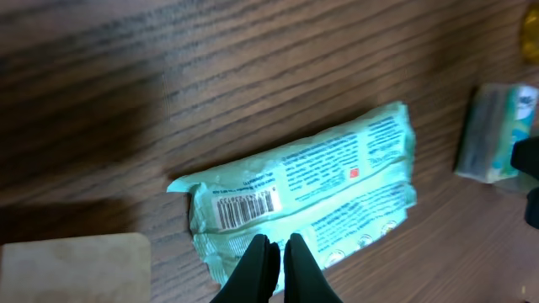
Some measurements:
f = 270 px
To close the gap between the barcode and the teal packet located at (322,188) by moving only the barcode, which way should the arm slide it in the image, left or right? Answer in JSON. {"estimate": "right"}
To crop this photo so the barcode stays in but the teal packet located at (322,188) is cut off, which side should I trim from, left or right? Answer in JSON. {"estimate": "right"}
